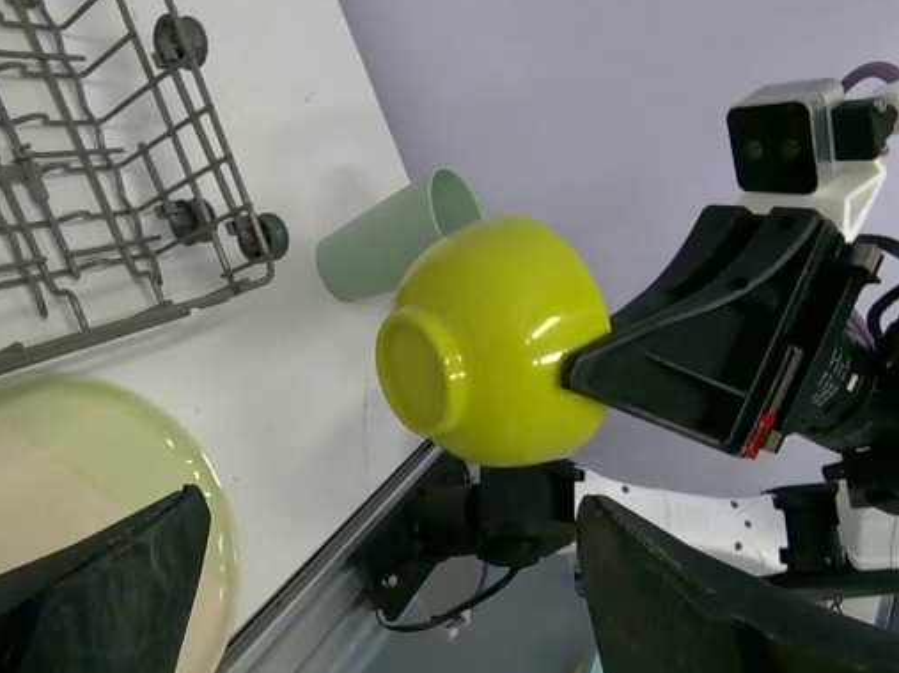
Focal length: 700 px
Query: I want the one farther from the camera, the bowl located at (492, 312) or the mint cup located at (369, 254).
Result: The farther one is the mint cup.
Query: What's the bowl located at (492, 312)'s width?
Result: The bowl located at (492, 312): about 84 millimetres.
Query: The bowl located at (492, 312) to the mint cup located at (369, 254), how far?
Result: I get 328 millimetres.
